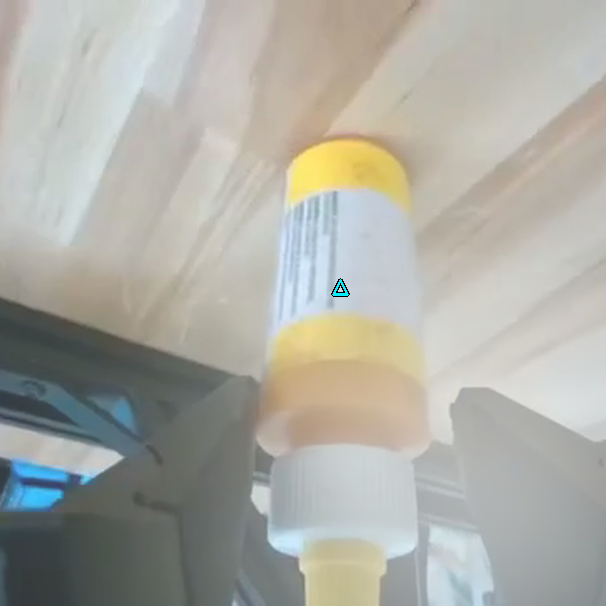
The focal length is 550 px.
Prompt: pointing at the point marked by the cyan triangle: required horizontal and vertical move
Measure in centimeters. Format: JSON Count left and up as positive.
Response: {"left_cm": 0.4, "up_cm": 2.2}

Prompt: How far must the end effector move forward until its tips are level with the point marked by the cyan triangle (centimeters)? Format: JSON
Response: {"value_cm": 0.8}

